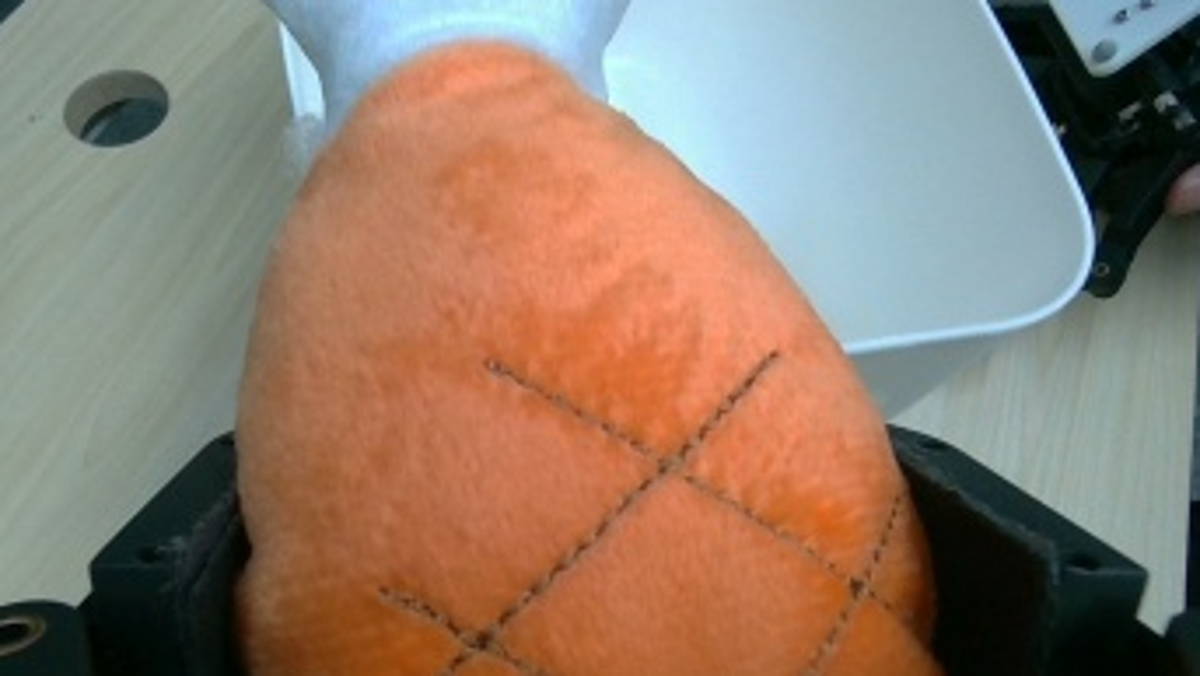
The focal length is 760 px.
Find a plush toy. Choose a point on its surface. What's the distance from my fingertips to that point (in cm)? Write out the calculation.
Where the fingertips would meet: pixel (568, 467), depth ~ 11.4 cm
Plush toy: pixel (589, 607), depth ~ 6.4 cm
Forward = object depth - fingertip depth = 6.4 - 11.4 = -5.0 cm
Right of the fingertips ~ -0.2 cm
Down from the fingertips ~ 0.8 cm
Total distance = sqrt(forward**2 + right**2 + down**2) = sqrt((-5.0)**2 + (-0.2)**2 + 0.8**2) = 5.1 cm
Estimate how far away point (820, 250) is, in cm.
29.6
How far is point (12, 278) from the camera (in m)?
0.324
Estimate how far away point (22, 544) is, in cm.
28.2
